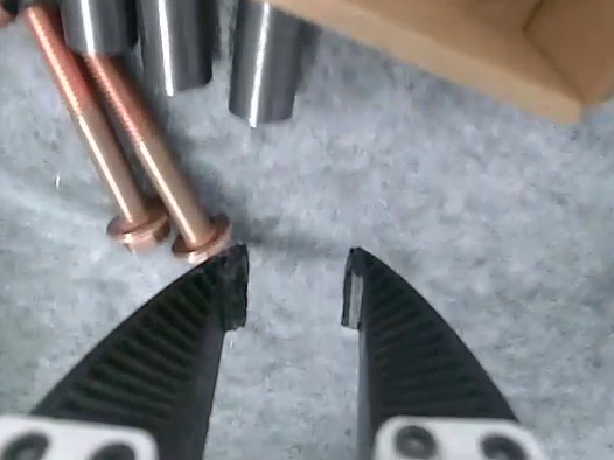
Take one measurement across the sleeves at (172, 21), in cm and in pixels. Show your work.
Actual span ≈ 2.0 cm
Opposite edges: (139, 25), (215, 17)
Span in the image = √((215 - 139)² + (25 - 17)²) = 76 px
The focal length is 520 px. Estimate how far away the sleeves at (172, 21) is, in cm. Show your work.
Distance from the camera = focal length · actual span / span in the image = 520 · 2.0 / 76 = 13.7 cm
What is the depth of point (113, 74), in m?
0.14
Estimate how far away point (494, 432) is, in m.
0.07
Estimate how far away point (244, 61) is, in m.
0.14
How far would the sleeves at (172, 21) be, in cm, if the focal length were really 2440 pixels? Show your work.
Distance from the camera = focal length · actual span / span in the image = 2440 · 2.0 / 76 = 64.2 cm
